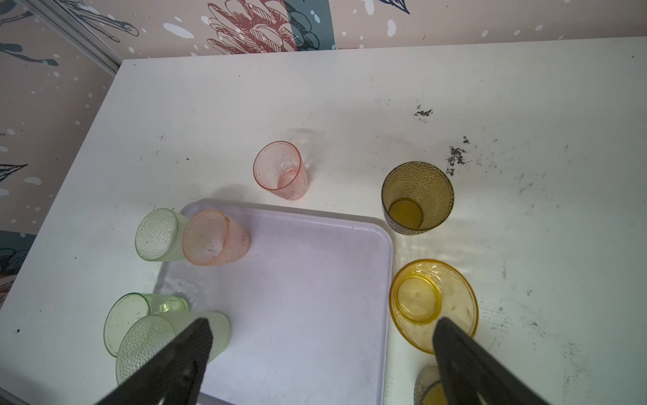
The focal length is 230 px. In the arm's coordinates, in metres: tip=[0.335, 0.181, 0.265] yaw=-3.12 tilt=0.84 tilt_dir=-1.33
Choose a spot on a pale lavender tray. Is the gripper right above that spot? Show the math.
Pale lavender tray: at (302, 297)
Where the gripper would land: (363, 299)
Gap right in the image ≈ -0.090 m
Gap up in the image ≈ 0.002 m
Image right, in the arm's axes = (cos(yaw), sin(yaw)) = (cos(-3.12), sin(-3.12)) = (-1.000, -0.022)
Image up, in the arm's axes = (-sin(yaw), cos(yaw)) = (0.022, -1.000)
Move = gap right × image right + gap up × image up = -0.090 × (-1.000, -0.022) + 0.002 × (0.022, -1.000) = (0.090, 0.000) m
New position = tip + move = (0.335, 0.181) + (0.090, 0.000) = (0.425, 0.181) m
Distance to move = √(0.090² + 0.000²) = 0.090 m
Lined up (within 0.02 m)? 0.090 ≥ 0.02, so no
